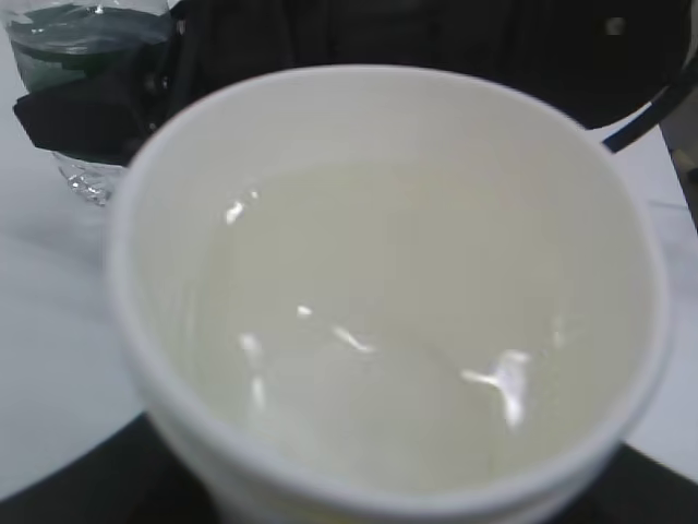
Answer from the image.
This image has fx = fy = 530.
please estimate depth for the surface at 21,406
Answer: 21.6 cm
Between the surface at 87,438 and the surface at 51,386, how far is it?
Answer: 3.1 cm
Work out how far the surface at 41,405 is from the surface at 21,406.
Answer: 0.8 cm
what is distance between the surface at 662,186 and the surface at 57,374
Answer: 38.5 cm
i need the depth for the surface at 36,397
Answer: 22.0 cm
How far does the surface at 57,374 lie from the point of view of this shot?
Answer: 22.9 cm
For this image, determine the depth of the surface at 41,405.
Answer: 21.8 cm
